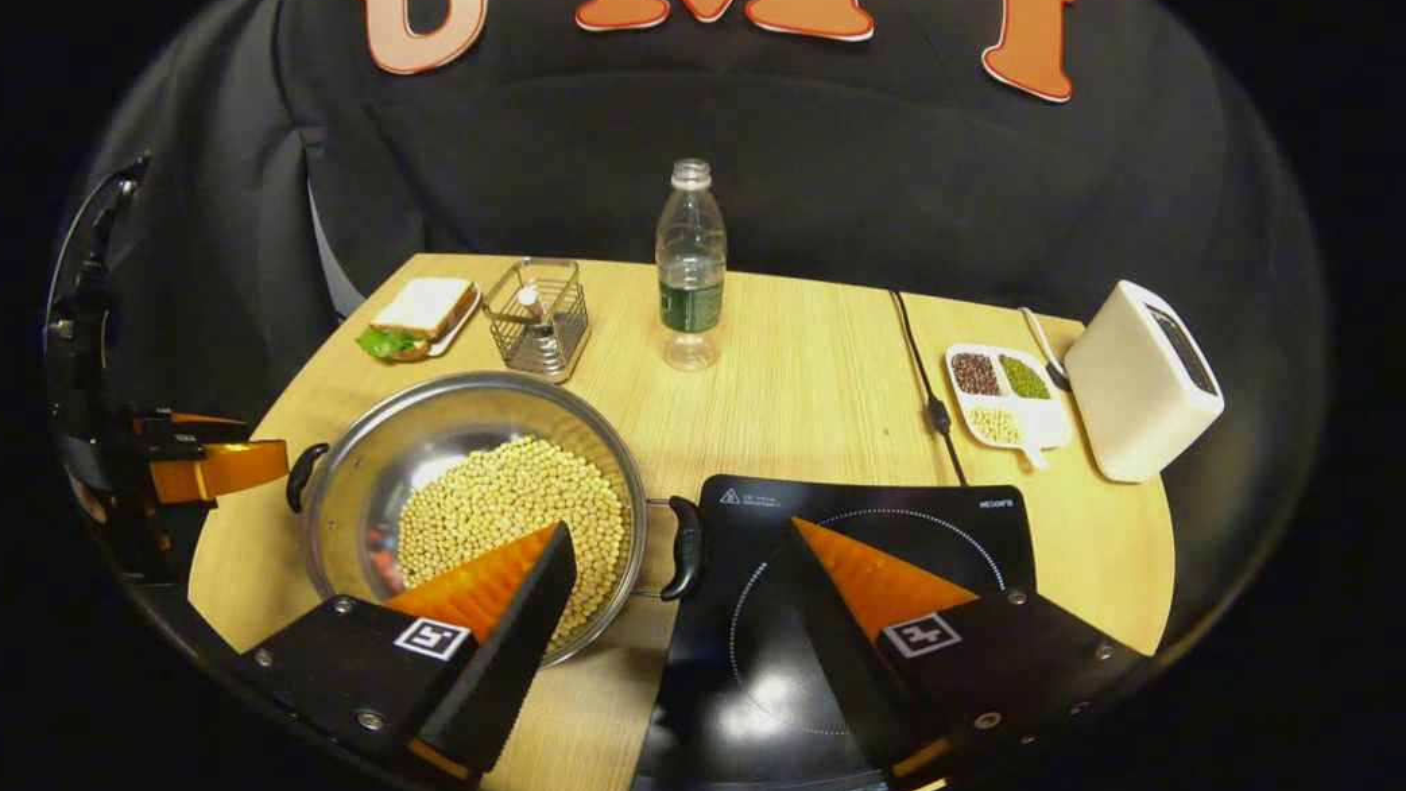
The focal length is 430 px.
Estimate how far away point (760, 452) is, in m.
0.358
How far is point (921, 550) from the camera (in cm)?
23.6
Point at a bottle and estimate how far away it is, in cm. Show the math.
Location: (693, 229)
Edges: (657, 264), (724, 264)
Span in pixels = 724 - 657 = 67 px
Physical span ~ 5.7 cm
Depth = focal length * physical span / span in pixels = 430 * 5.7 / 67 = 36.6 cm
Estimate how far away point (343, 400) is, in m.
0.369
